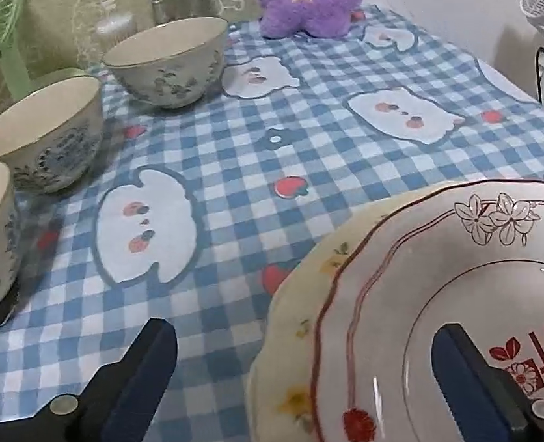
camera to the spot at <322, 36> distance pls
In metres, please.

Its depth is about 0.473 metres.

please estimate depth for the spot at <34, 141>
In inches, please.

Somewhere near 9.3 inches.

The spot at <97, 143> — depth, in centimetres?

The camera is 29.5 centimetres from the spot at <97, 143>.

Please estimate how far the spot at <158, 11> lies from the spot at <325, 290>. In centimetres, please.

approx 43.4 centimetres

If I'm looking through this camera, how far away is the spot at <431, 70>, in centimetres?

It's 37.8 centimetres away.

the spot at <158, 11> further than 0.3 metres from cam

Yes.

